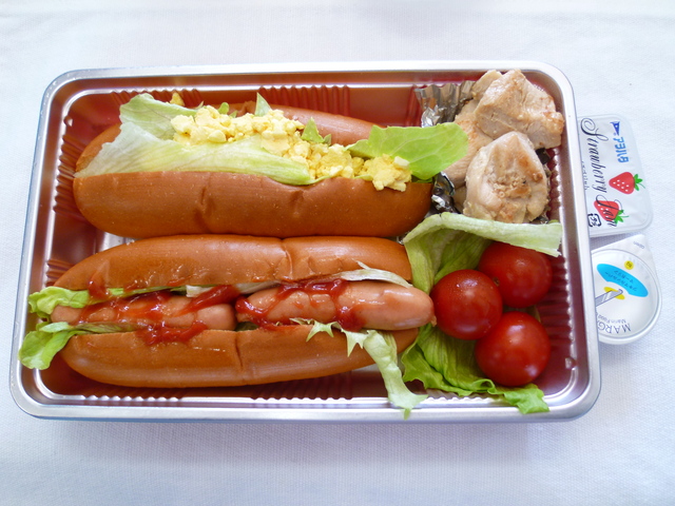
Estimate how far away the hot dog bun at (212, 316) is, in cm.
20.0
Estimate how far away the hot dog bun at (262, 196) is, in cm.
21.1
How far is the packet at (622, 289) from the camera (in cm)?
21.8
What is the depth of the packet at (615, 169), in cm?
22.6
